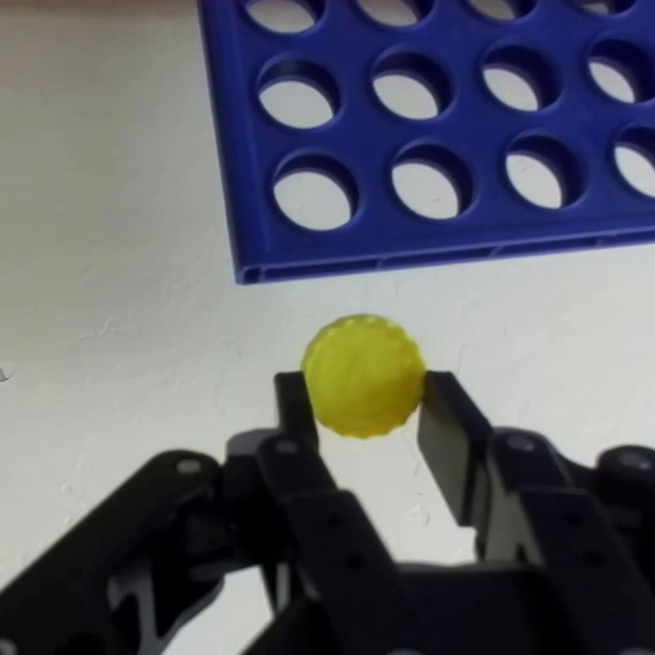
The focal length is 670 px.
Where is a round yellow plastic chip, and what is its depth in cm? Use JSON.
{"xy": [363, 365], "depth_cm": 17.1}
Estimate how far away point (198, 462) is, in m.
0.12
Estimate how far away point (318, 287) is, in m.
0.42
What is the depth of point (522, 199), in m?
0.19
